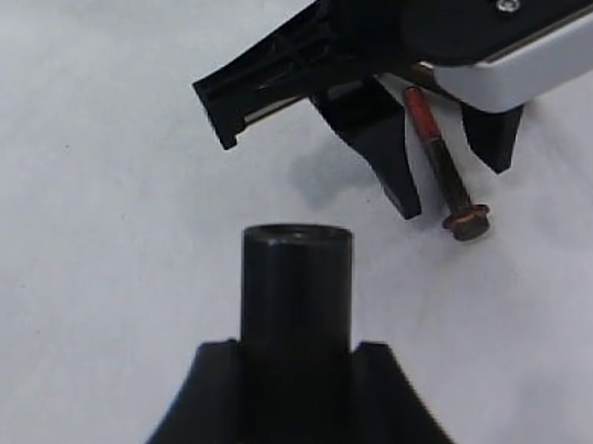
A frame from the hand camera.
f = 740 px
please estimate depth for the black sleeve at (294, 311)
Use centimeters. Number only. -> 10.9
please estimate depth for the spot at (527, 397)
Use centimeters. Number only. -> 31.3
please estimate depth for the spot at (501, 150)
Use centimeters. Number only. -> 27.0
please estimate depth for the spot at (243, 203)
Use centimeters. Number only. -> 33.3
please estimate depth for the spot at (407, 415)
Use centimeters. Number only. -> 9.5
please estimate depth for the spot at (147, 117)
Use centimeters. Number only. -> 34.4
